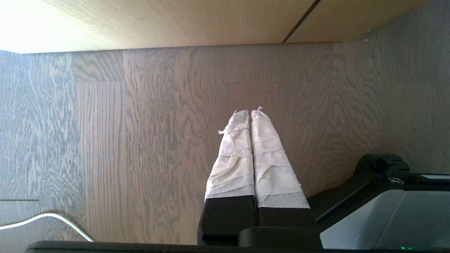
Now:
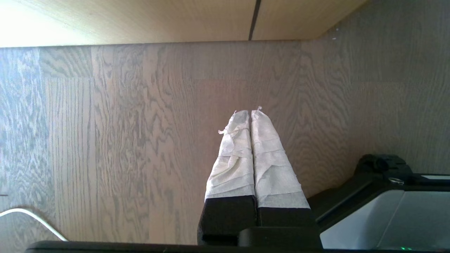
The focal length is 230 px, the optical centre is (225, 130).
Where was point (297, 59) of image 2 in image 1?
[329, 61]
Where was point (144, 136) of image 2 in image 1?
[176, 139]
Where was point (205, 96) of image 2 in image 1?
[237, 98]
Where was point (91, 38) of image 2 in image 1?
[126, 43]
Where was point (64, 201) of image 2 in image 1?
[95, 205]
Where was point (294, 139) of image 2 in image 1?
[325, 140]
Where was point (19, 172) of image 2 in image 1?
[50, 177]
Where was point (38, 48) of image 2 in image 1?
[70, 53]
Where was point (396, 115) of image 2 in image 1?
[428, 116]
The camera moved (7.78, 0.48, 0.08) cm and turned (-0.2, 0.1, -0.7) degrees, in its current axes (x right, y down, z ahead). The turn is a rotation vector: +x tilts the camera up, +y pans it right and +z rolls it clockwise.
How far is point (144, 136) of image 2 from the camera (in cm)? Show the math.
Same point in image 1: (176, 139)
Lens distortion: small
Without the rotation = (176, 139) rotated by (0.2, -0.1, 0.7) degrees = (175, 138)
Parallax in x = 175 - 144 = 31 px
Pixels from centre = 175 - 225 = -50 px
Depth = (focal length * move right - pixels from centre * move ahead) / parallax = (230 * 7.78 - (-50) * 0.08) / 31 = (1789.4 - (-4)) / 31 = 1793.4 / 31 = 57.9 cm
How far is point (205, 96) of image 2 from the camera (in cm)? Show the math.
Same point in image 1: (237, 98)
Lens distortion: small
Without the rotation = (237, 98) rotated by (0.2, -0.1, 0.7) degrees = (237, 97)
Parallax in x = 237 - 205 = 32 px
Pixels from centre = 237 - 225 = 12 px
Depth = (focal length * move right - pixels from centre * move ahead) / parallax = (230 * 7.78 - 12 * 0.08) / 32 = (1789.4 - 0.96) / 32 = 1788.44 / 32 = 55.9 cm
